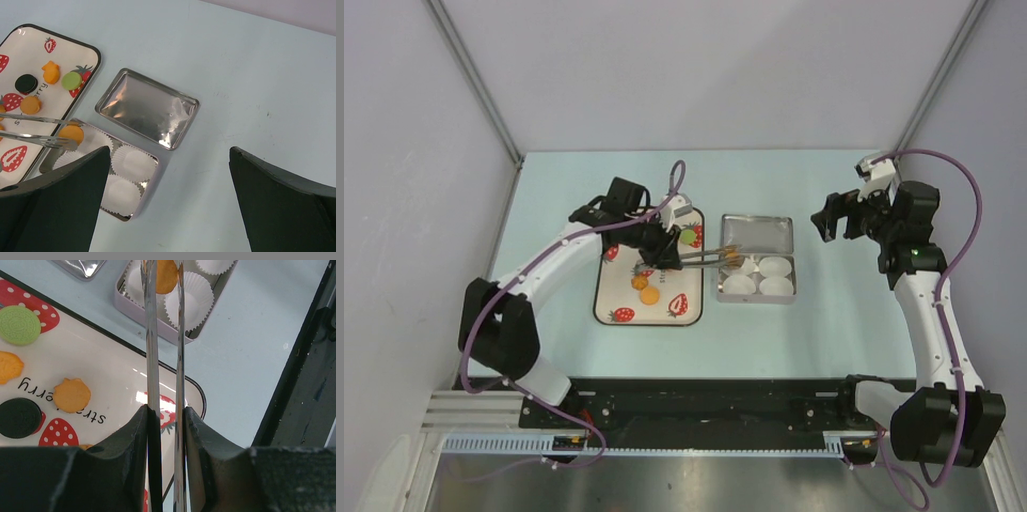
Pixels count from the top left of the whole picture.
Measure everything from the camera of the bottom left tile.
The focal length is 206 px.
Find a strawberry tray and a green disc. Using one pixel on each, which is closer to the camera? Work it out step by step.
Strawberry tray: pixel (105, 364), depth: about 26.7 cm
Green disc: pixel (20, 325), depth: about 23.2 cm
Comparison: 23.2 < 26.7
Closer to the camera: green disc
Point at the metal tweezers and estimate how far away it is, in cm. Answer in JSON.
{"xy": [150, 354], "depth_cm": 14.8}
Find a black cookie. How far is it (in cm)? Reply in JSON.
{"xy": [18, 418], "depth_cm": 23.3}
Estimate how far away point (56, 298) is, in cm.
25.0
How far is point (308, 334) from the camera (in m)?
0.38
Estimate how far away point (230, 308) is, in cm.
32.3
